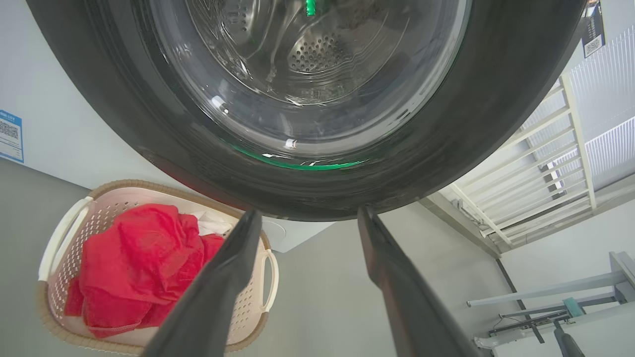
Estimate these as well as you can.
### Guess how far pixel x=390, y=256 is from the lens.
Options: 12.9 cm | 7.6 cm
7.6 cm

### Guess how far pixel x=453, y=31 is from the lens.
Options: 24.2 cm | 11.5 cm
24.2 cm

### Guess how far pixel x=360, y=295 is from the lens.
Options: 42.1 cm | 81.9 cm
81.9 cm

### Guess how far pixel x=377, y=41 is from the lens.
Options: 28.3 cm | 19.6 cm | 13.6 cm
28.3 cm

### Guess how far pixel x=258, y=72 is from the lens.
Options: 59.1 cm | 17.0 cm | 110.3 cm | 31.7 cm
31.7 cm

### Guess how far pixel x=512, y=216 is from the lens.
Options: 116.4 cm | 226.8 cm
226.8 cm

